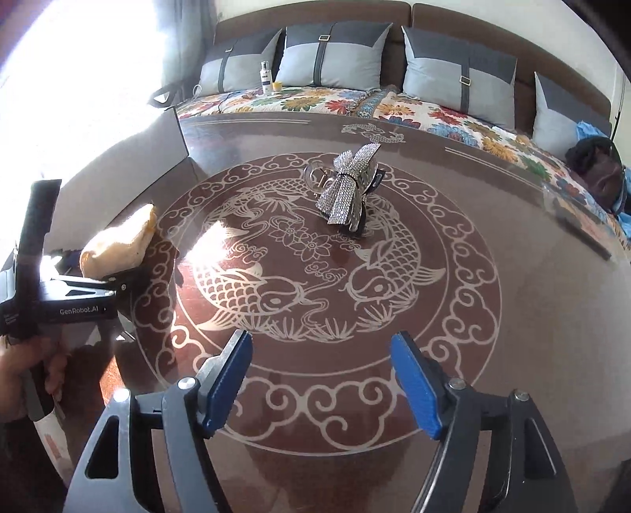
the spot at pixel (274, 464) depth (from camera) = 10.8 cm
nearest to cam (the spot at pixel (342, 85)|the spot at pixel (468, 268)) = the spot at pixel (468, 268)
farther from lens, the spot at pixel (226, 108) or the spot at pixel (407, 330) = the spot at pixel (226, 108)
